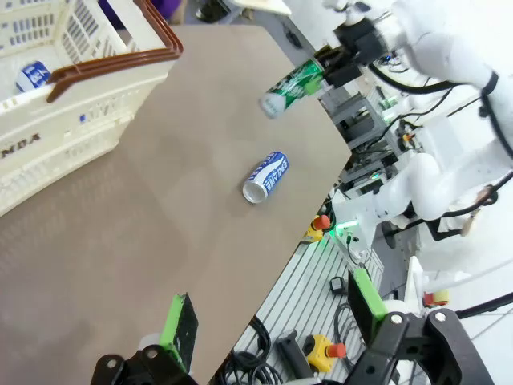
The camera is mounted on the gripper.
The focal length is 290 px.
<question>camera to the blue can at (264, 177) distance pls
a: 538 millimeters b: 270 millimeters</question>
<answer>a: 538 millimeters</answer>
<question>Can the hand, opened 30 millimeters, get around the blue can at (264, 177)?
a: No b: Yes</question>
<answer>a: No</answer>
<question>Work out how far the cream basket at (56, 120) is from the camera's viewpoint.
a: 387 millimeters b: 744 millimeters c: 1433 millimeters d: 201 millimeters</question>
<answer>d: 201 millimeters</answer>
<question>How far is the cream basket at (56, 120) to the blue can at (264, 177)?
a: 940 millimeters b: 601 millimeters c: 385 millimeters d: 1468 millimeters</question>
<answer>c: 385 millimeters</answer>
